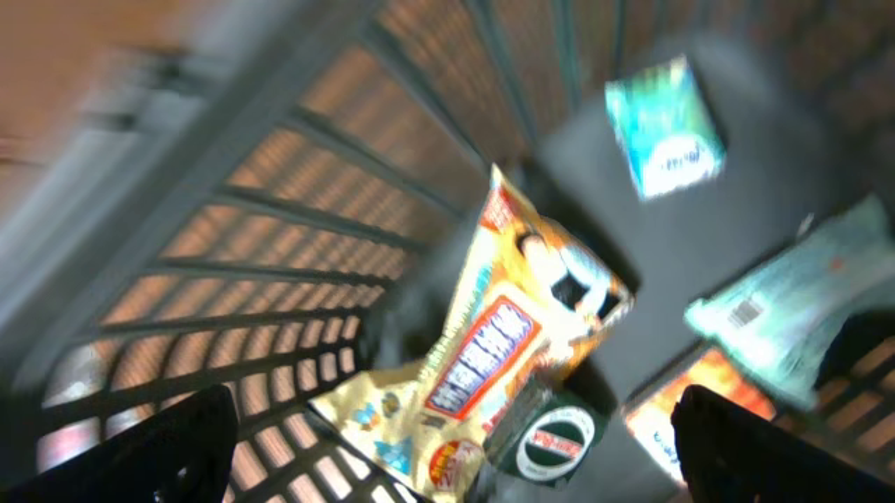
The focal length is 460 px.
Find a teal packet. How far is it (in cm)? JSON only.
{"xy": [669, 140], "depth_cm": 28.6}
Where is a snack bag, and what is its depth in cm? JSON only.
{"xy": [539, 301], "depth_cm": 28.5}
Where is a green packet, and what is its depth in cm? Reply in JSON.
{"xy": [775, 316], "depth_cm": 26.6}
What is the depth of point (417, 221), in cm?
28.4
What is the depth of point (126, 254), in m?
0.15
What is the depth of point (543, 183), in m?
0.33
